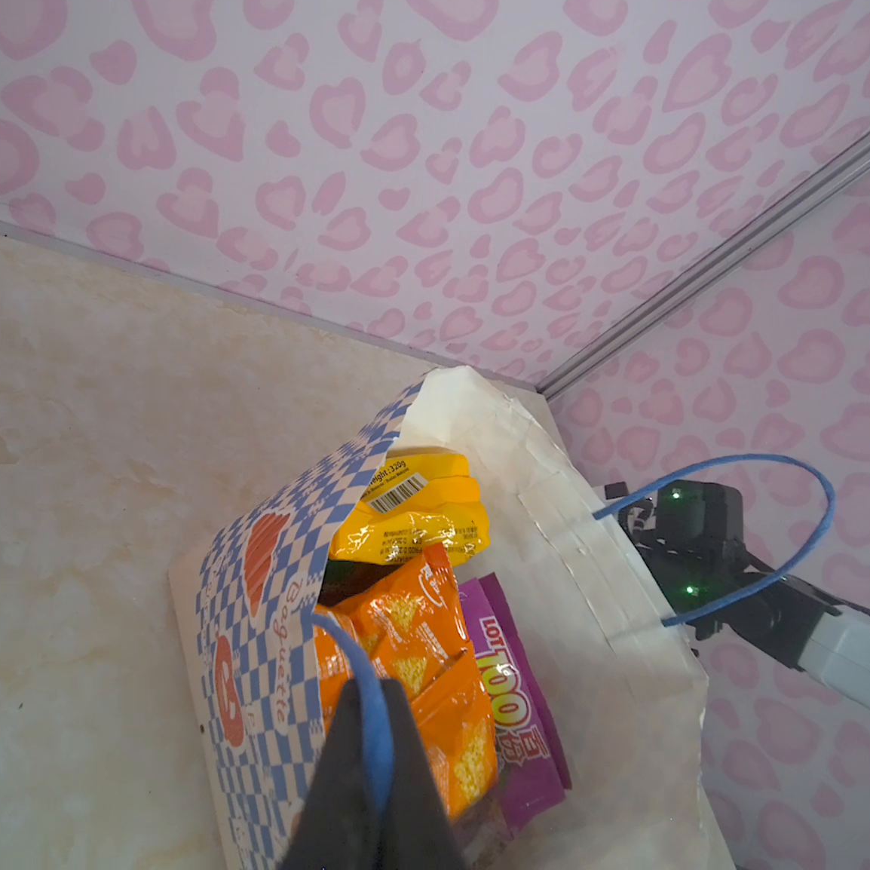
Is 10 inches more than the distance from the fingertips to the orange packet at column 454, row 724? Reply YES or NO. YES
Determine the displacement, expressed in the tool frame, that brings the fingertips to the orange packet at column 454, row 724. 4.8 centimeters right / 16.5 centimeters down / 10.7 centimeters forward
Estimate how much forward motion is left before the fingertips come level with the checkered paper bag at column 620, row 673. 14.6 centimeters
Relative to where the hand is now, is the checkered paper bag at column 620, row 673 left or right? right
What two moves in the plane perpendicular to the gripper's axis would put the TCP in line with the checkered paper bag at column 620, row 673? 15.6 centimeters right / 18.0 centimeters down
